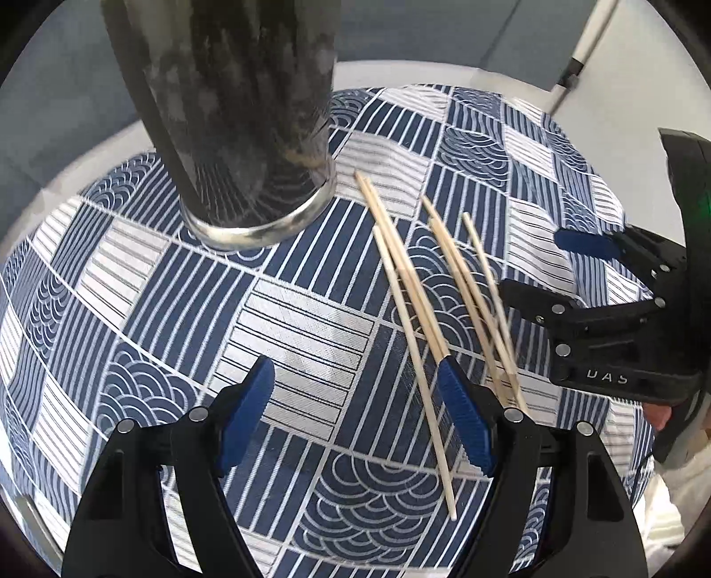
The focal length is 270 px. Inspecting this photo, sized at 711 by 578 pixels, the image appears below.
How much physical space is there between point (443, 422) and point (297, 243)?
0.136 metres

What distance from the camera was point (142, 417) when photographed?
11.2cm

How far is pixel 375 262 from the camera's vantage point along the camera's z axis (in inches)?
6.51

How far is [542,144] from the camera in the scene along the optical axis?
10.19 inches

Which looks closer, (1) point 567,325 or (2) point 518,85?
(1) point 567,325

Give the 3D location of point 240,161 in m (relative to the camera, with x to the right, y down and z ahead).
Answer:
(-0.052, -0.058, 0.106)

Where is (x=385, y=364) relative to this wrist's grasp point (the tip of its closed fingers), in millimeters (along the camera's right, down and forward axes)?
(17, 6, 13)

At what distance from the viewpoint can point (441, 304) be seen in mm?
160

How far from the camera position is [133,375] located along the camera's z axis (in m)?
0.120

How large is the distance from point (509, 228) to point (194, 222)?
0.233 meters

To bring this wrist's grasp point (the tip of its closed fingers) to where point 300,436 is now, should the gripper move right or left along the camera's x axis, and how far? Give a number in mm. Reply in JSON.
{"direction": "left", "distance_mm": 28}

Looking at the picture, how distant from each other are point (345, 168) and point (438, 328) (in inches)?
5.22

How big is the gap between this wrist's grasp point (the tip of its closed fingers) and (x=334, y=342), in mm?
19

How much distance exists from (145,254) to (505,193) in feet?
0.959

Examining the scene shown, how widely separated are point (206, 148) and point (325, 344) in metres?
0.114

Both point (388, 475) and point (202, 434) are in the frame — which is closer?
point (202, 434)

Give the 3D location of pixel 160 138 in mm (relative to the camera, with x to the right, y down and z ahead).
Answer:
(-88, -68, 86)

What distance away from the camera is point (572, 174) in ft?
0.816

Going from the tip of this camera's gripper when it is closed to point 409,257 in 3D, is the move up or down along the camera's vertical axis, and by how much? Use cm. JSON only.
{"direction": "up", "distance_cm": 5.5}

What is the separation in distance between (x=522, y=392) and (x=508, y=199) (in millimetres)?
159

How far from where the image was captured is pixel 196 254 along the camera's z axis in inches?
6.05

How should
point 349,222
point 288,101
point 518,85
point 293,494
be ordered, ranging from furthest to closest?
1. point 518,85
2. point 349,222
3. point 293,494
4. point 288,101

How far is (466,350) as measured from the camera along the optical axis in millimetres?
152

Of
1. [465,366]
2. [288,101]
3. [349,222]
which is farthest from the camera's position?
[349,222]

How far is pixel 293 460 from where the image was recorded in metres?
0.119

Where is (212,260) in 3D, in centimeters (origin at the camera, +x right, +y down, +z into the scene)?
(-8.9, -1.8, 15.4)

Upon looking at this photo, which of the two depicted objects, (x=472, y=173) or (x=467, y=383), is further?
(x=472, y=173)
